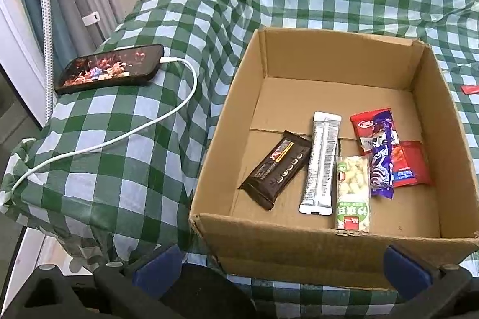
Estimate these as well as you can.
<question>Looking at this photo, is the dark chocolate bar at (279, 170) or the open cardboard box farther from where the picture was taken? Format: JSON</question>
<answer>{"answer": "dark chocolate bar"}</answer>
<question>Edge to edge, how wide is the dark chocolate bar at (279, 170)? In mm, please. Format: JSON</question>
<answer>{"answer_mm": 46}</answer>
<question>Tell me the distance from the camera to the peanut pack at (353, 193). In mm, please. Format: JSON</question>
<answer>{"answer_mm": 357}</answer>
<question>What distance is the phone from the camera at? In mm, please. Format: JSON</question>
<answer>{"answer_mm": 347}</answer>
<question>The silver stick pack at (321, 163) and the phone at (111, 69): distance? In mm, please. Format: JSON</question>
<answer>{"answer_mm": 304}</answer>
